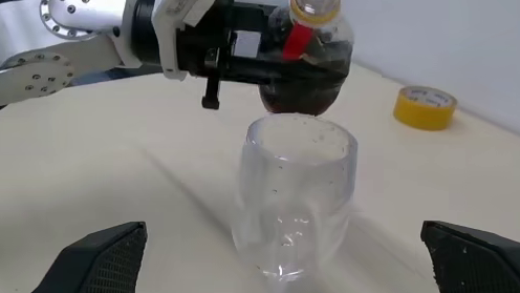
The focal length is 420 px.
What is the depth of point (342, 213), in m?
0.232
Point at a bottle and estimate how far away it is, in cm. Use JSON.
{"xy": [308, 29], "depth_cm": 27.1}
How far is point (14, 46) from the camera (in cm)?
28.5
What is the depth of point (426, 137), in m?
0.605
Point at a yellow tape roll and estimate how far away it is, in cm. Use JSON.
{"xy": [426, 108], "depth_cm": 60.3}
